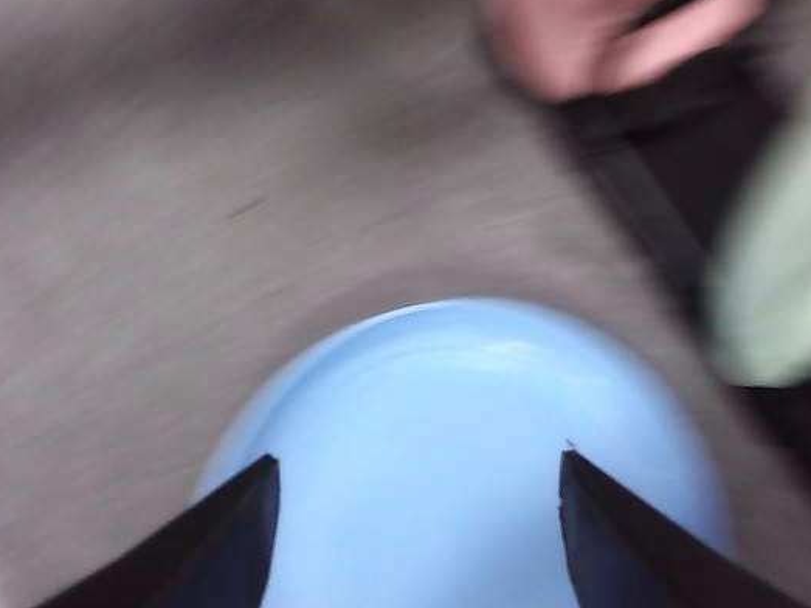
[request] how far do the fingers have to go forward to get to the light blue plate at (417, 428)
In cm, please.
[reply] The light blue plate at (417, 428): 14.9cm.
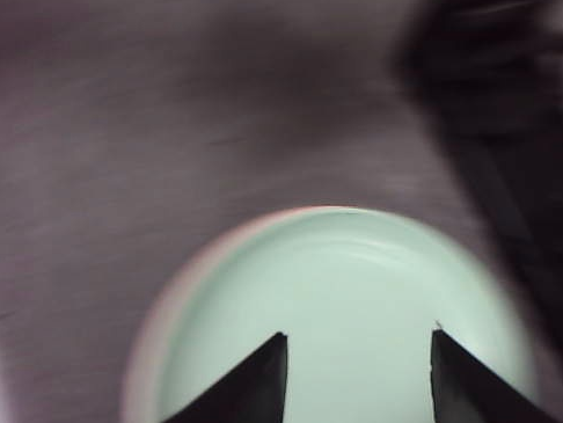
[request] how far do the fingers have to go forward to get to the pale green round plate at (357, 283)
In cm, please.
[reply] The pale green round plate at (357, 283): 19.0cm.
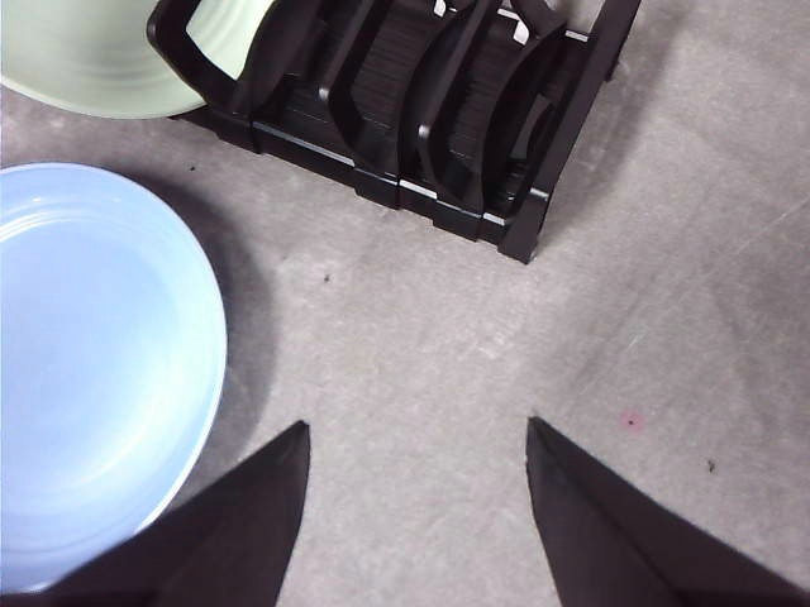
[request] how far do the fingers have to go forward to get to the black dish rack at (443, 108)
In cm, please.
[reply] The black dish rack at (443, 108): 12.6cm.
